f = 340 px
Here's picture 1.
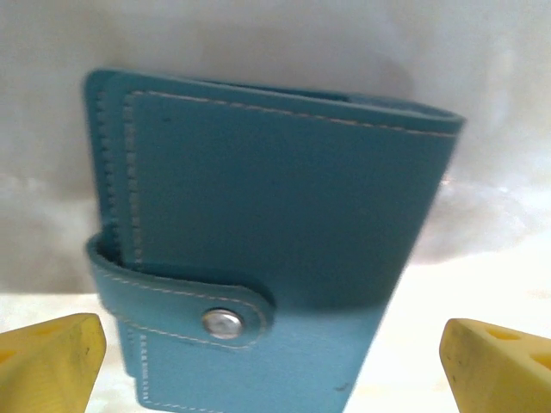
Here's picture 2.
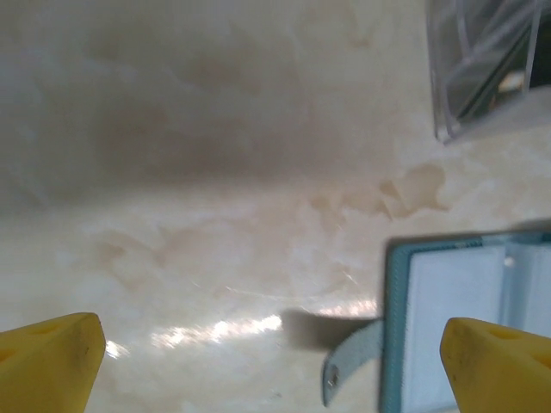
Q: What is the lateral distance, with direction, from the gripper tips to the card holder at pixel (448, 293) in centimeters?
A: right 9.4 cm
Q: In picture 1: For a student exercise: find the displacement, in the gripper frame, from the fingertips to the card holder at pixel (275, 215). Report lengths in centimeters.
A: right 0.0 cm; up 4.1 cm; back 1.0 cm
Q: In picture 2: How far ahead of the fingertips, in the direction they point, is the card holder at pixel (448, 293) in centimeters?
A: 7.4 cm
